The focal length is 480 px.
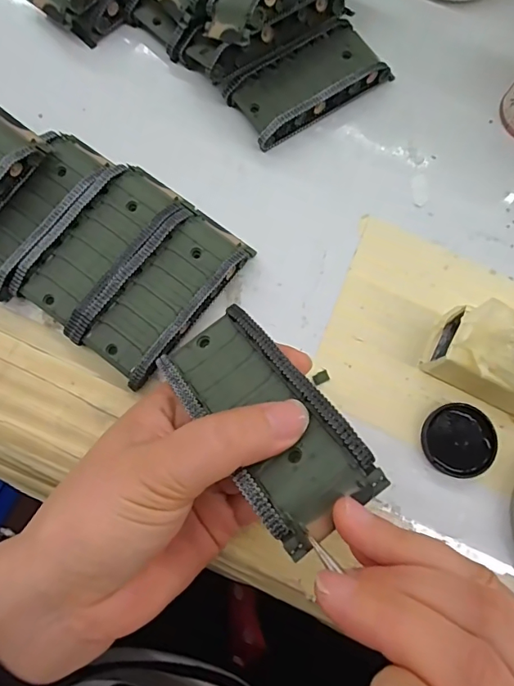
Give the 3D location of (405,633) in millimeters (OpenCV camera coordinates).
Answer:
(38, 75, 122)

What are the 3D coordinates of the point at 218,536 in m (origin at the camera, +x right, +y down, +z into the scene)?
(-0.016, 0.083, 0.204)

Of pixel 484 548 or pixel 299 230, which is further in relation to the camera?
pixel 299 230

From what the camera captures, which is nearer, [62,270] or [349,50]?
[62,270]

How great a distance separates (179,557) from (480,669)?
112 mm

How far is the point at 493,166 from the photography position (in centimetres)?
28.1

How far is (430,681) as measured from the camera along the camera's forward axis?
115 millimetres

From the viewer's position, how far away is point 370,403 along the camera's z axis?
0.809ft

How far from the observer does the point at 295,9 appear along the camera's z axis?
0.260m

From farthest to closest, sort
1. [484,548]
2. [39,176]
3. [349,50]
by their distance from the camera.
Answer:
[349,50]
[39,176]
[484,548]

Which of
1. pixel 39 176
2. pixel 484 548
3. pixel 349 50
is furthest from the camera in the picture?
pixel 349 50

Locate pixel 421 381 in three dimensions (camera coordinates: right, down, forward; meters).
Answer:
(0.086, 0.020, 0.249)

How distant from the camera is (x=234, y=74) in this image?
0.898 ft

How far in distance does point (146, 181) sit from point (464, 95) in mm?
203

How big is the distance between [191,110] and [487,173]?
0.181m

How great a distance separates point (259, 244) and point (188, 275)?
0.149ft

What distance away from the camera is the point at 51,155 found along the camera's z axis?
0.257 meters

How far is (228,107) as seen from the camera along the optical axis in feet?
0.952

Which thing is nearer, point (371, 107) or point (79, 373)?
point (79, 373)

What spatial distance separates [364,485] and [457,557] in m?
0.035

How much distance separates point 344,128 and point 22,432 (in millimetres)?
246

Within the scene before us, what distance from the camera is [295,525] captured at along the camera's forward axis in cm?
16.1

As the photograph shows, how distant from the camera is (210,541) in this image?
0.200 m
